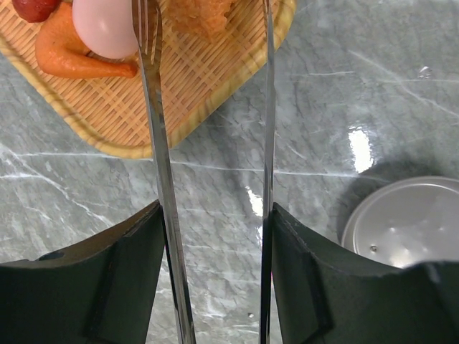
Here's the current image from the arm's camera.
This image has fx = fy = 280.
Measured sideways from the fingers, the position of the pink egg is 2.9 in left.
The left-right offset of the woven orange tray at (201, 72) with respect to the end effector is 0.6 in left.
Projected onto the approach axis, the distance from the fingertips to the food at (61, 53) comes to 4.2 in.
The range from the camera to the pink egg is 6.9 in.
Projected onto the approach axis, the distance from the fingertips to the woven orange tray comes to 4.0 in.
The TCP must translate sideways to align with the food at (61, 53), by 4.4 in left.
